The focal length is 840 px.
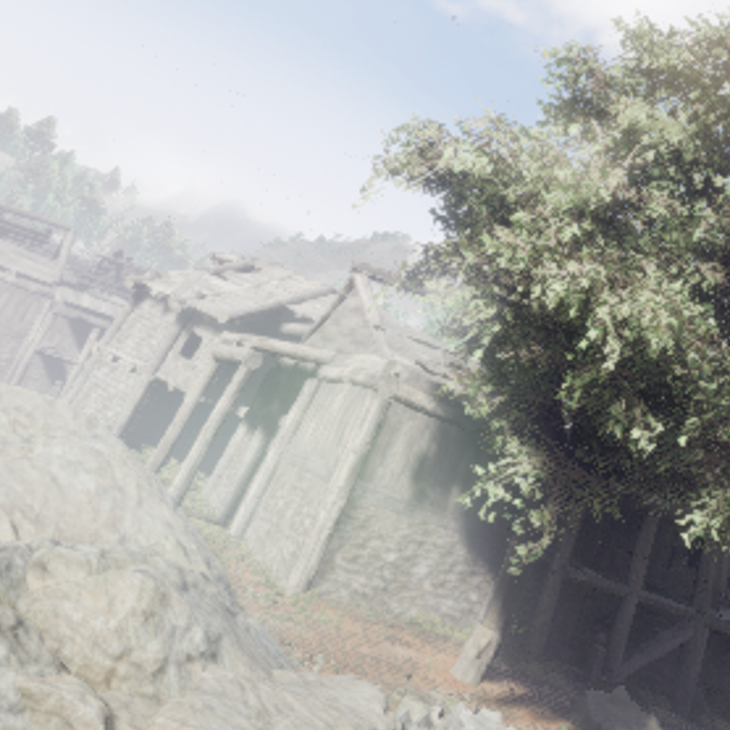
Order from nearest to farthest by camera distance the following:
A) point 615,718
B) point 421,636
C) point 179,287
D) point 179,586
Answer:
point 179,586, point 615,718, point 421,636, point 179,287

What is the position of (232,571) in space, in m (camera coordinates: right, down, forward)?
(-2.79, 4.51, 21.09)

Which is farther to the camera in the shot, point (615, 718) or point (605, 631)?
point (605, 631)

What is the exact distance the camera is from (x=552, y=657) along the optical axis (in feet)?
73.8

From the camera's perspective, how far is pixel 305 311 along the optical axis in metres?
34.6

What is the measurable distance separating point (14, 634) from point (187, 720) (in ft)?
7.44

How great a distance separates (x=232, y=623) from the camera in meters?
13.1

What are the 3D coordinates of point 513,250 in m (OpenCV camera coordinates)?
(2.08, -1.59, 11.35)

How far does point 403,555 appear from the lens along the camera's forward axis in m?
21.5

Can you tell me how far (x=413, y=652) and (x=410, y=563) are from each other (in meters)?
3.66

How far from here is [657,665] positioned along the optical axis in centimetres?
2439

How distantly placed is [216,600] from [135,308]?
24008 mm

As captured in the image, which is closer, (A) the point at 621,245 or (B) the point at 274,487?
(A) the point at 621,245

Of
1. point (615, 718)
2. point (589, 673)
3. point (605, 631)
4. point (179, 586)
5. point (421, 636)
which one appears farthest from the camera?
point (605, 631)

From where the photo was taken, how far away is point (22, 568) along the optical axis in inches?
430

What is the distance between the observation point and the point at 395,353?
22296 millimetres

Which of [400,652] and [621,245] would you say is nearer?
[621,245]

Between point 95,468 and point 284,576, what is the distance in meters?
5.15

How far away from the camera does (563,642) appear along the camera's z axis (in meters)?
23.0

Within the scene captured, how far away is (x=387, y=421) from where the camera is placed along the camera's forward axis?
21.4 meters

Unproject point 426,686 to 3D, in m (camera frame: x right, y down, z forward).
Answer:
(1.27, 5.61, 16.24)

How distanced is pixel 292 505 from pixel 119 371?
14353 mm

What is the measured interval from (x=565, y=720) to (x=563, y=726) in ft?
1.53
